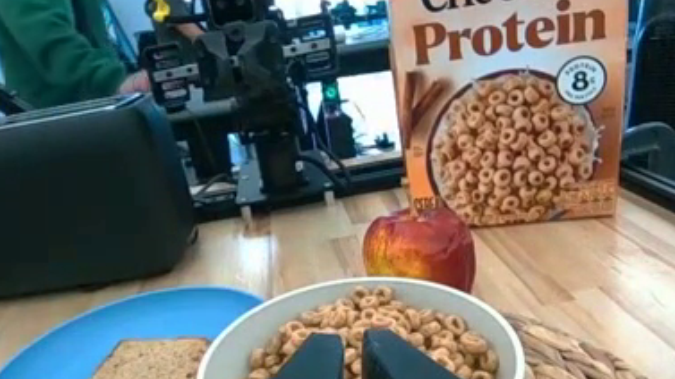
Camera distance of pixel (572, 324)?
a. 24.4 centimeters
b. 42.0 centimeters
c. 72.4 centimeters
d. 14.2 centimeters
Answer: b
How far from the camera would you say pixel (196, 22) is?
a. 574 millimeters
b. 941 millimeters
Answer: a
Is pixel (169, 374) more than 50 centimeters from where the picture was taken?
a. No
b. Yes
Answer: a
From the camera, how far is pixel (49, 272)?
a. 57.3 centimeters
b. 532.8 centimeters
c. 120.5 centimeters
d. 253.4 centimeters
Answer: a
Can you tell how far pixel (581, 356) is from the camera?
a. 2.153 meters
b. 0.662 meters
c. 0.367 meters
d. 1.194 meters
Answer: c
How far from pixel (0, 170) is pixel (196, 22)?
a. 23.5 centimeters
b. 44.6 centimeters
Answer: a
